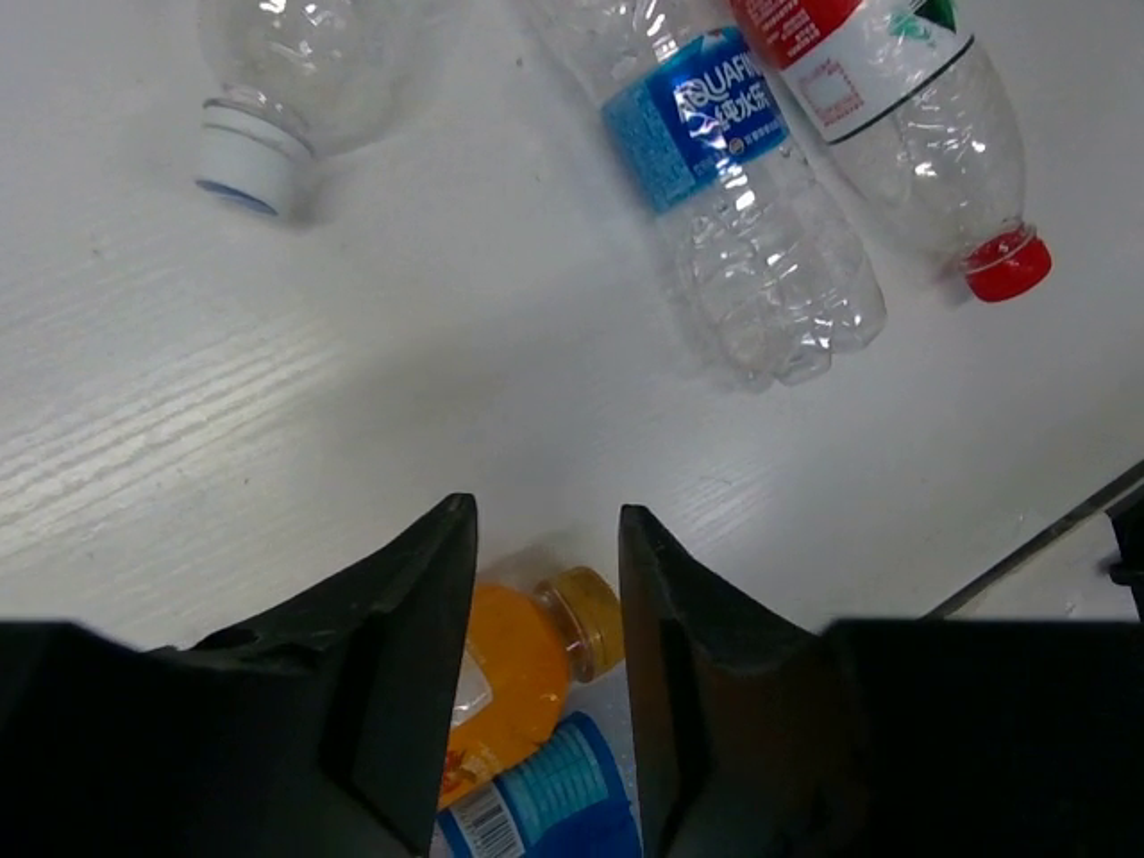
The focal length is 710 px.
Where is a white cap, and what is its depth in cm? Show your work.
Position in the image: (256, 165)
Edge pixels: (234, 200), (265, 122)
Apparent span = √((265 - 234)² + (200 - 122)²) = 84 px
True span ≈ 2.4 cm
Distance from the camera = focal length × true span / apparent span = 710 × 2.4 / 84 = 20.3 cm
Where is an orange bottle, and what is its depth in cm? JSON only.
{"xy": [533, 642], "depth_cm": 23.3}
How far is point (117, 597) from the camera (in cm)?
23.3
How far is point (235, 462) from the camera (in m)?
0.243
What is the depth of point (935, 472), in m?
0.339
